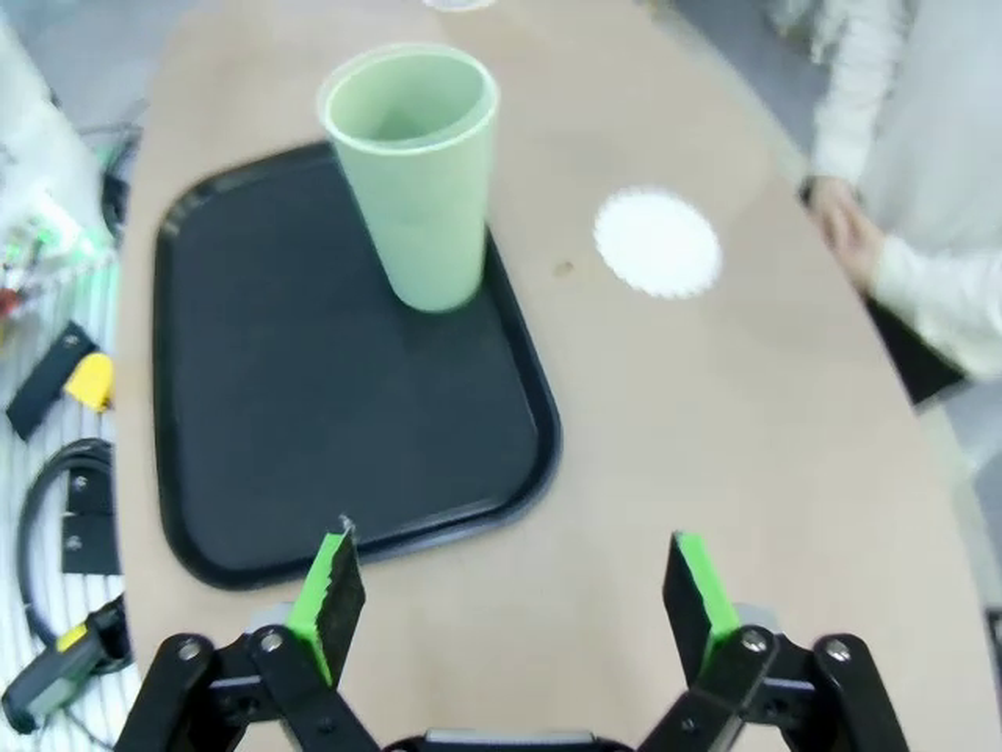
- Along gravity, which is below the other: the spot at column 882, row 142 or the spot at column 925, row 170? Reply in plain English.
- It's the spot at column 882, row 142.
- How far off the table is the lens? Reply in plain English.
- The camera is at 13.3 inches.
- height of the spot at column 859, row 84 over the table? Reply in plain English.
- Its height is 1.8 inches.
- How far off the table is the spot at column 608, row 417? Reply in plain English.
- It's 0.0 inches up.
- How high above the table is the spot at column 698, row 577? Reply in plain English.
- It's 8.7 inches up.
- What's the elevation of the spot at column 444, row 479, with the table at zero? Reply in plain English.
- Its height is 0.0 inches.
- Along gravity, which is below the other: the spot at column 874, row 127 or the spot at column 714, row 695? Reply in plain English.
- The spot at column 874, row 127 is lower.
